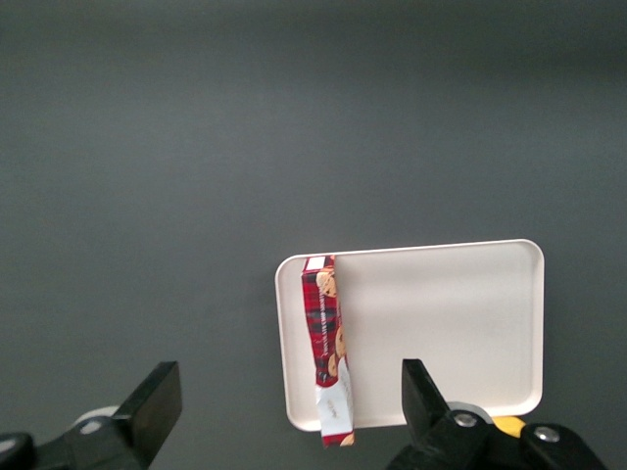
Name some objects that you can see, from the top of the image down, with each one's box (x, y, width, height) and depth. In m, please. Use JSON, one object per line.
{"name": "white rectangular tray", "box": [275, 240, 269, 191], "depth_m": 0.536}
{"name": "red cookie box", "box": [302, 256, 53, 190], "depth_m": 0.463}

